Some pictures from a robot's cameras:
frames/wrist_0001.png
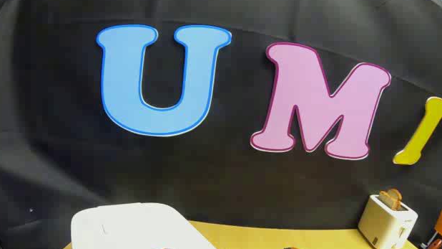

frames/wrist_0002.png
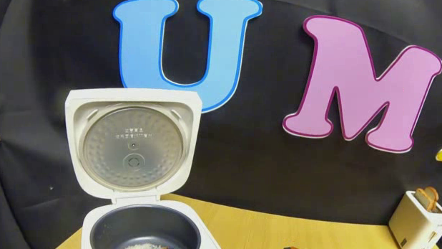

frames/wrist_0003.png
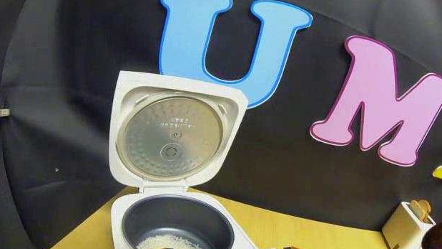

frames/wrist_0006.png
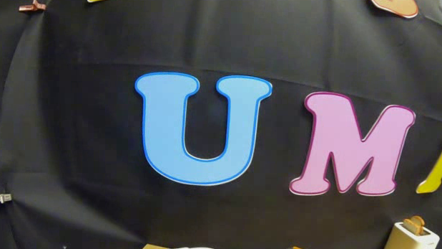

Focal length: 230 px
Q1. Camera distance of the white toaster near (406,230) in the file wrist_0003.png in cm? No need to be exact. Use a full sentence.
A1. As far as I can tell, the white toaster near (406,230) in the file wrist_0003.png is 48 cm from the camera.

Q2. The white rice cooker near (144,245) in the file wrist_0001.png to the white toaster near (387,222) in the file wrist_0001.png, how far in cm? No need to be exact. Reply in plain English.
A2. Straight-line distance, the white rice cooker near (144,245) in the file wrist_0001.png to the white toaster near (387,222) in the file wrist_0001.png: 68 cm.

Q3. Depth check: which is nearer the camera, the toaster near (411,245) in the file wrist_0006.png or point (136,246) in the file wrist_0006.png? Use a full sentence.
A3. From the camera's viewpoint, the closer of the toaster near (411,245) in the file wrist_0006.png and point (136,246) in the file wrist_0006.png is the toaster near (411,245) in the file wrist_0006.png.

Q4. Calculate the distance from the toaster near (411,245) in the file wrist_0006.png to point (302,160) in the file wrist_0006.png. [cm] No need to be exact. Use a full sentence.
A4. The 3D distance between the toaster near (411,245) in the file wrist_0006.png and point (302,160) in the file wrist_0006.png comes to 54 cm.

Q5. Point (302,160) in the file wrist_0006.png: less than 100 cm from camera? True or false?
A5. true

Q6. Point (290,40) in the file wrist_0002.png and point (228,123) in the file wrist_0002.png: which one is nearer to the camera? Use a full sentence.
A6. Between point (290,40) in the file wrist_0002.png and point (228,123) in the file wrist_0002.png, the one more in the foreground is point (290,40) in the file wrist_0002.png.

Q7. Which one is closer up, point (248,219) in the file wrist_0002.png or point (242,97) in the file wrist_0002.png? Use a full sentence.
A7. Comparing point (248,219) in the file wrist_0002.png with point (242,97) in the file wrist_0002.png, the nearer to the camera is point (242,97) in the file wrist_0002.png.

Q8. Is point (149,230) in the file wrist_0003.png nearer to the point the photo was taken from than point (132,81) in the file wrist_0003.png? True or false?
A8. false

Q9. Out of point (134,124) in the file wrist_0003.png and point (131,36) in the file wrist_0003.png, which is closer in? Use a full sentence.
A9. Of point (134,124) in the file wrist_0003.png and point (131,36) in the file wrist_0003.png, the shallower in depth is point (134,124) in the file wrist_0003.png.

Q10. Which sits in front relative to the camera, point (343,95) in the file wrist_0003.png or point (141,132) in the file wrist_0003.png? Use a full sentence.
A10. In the depth comparison of point (343,95) in the file wrist_0003.png and point (141,132) in the file wrist_0003.png, the closer one is point (141,132) in the file wrist_0003.png.

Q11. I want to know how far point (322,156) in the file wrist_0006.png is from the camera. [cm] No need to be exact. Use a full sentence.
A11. The depth of point (322,156) in the file wrist_0006.png is 52 cm.

